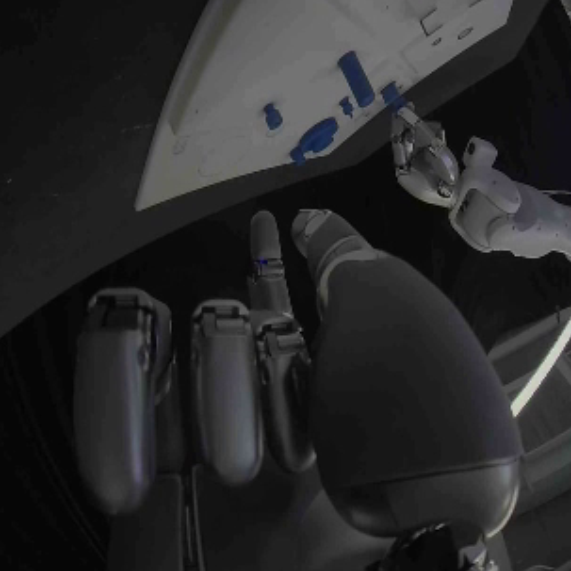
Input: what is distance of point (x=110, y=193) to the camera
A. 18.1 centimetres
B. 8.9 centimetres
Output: A
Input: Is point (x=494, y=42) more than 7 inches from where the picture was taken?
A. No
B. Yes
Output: B
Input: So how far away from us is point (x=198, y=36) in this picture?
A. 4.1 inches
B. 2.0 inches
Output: A
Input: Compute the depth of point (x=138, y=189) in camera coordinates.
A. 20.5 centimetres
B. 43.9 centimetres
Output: A
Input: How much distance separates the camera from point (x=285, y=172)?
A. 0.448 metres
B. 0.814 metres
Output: A
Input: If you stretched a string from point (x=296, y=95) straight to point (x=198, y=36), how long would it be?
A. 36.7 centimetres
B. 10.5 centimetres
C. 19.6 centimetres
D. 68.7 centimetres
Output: B
